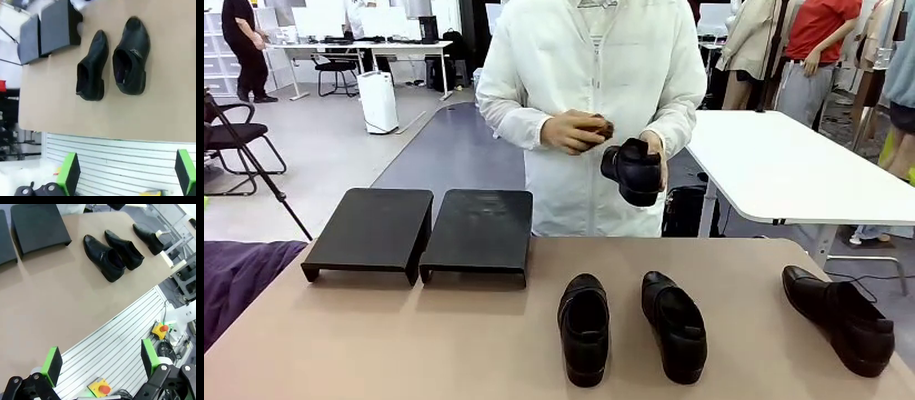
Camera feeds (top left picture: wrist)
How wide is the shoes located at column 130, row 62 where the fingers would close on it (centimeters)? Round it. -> 11cm.
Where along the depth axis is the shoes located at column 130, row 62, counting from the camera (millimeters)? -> 514mm.
